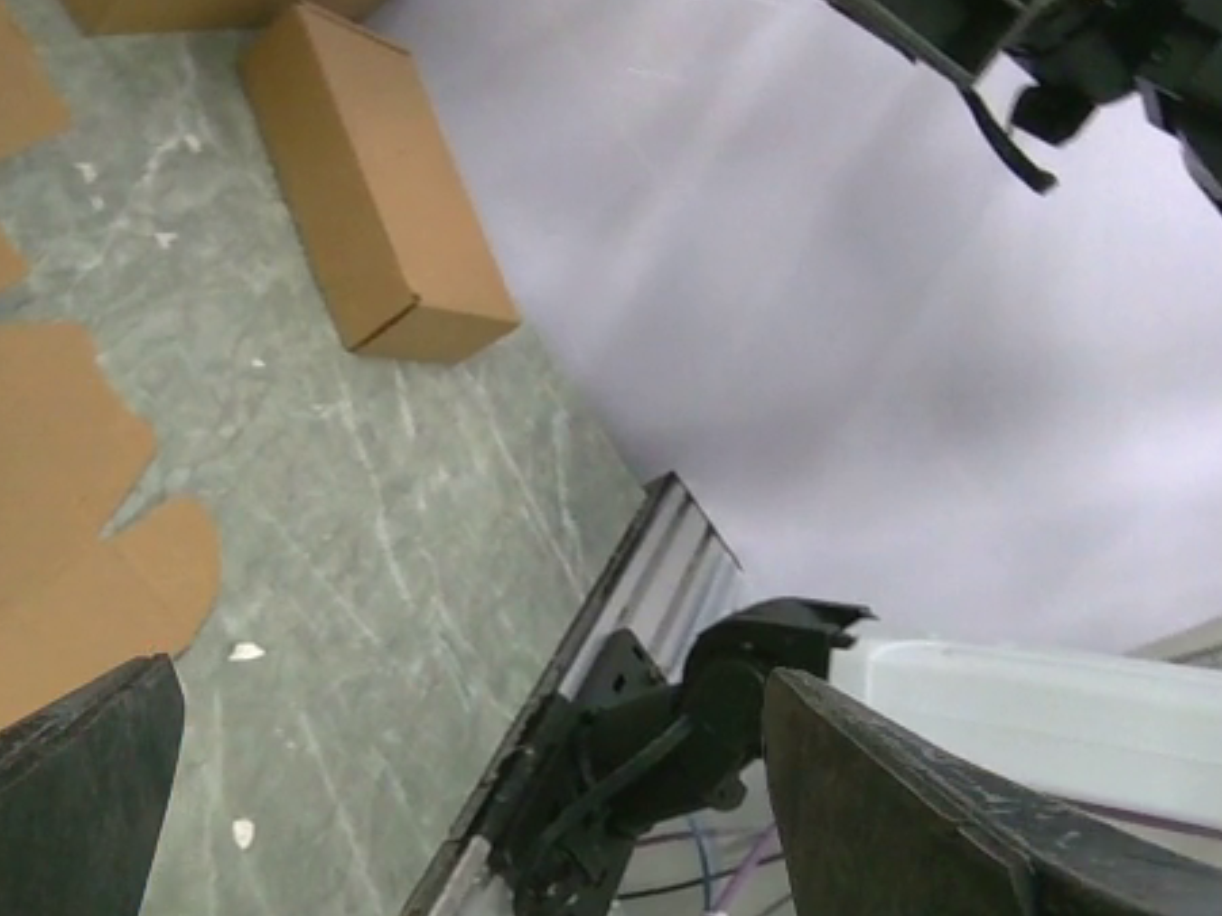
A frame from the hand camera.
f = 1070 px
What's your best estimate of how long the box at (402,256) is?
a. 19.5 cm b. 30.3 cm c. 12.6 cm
a
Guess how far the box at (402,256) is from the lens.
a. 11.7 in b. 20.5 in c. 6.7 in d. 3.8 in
b
